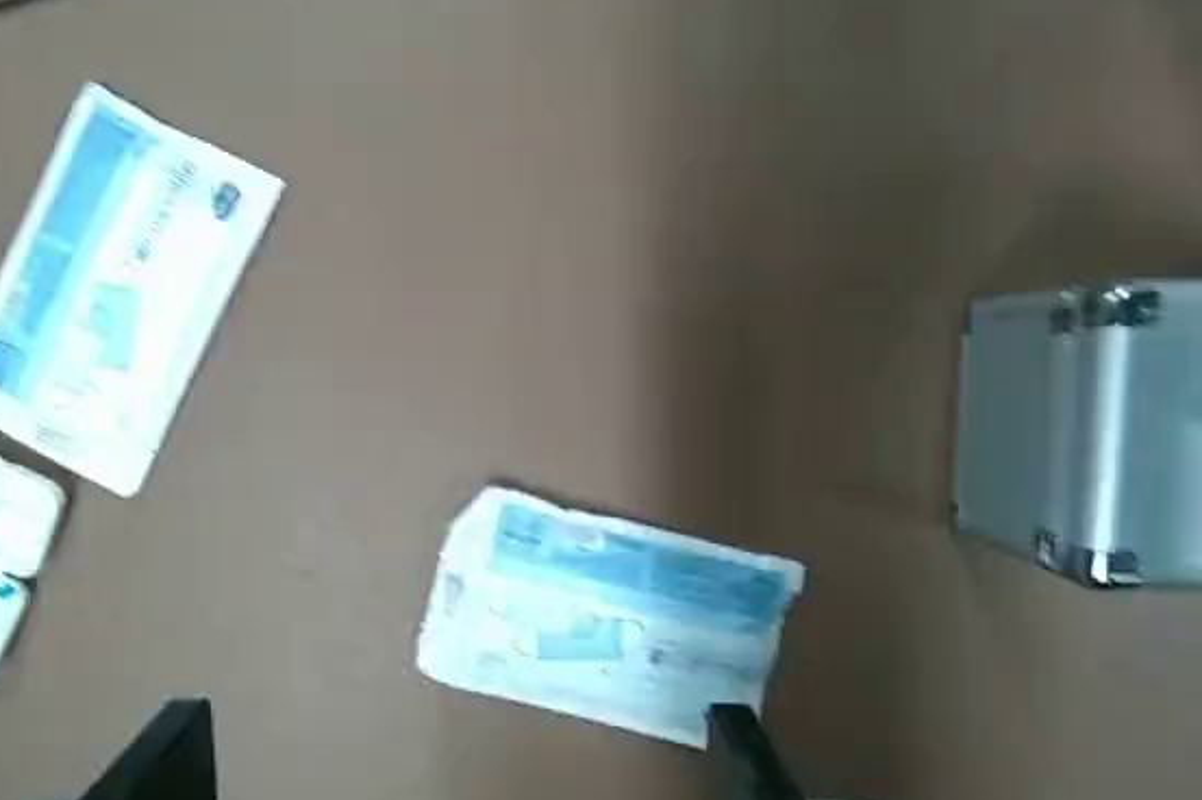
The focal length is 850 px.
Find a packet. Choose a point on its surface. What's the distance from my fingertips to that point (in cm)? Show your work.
Where the fingertips would meet: pixel (465, 716), depth ~ 15.6 cm
Packet: pixel (605, 614), depth ~ 57.8 cm
Forward = object depth - fingertip depth = 57.8 - 15.6 = 42.2 cm
Right of the fingertips ~ 7.3 cm
Down from the fingertips ~ 6.7 cm
Straight-line distance = sqrt(forward**2 + right**2 + down**2) = sqrt(42.2**2 + 7.3**2 + 6.7**2) = 43.3 cm
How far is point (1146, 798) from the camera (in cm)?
59.5
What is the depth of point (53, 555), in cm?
60.1
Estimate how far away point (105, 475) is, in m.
0.591
